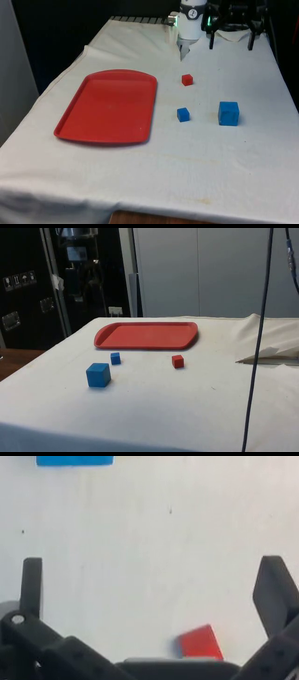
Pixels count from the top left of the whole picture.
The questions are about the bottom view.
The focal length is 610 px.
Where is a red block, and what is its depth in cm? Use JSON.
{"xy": [201, 644], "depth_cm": 53.0}
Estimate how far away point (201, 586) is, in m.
0.512
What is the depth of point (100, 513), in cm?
47.3
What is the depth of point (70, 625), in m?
0.537
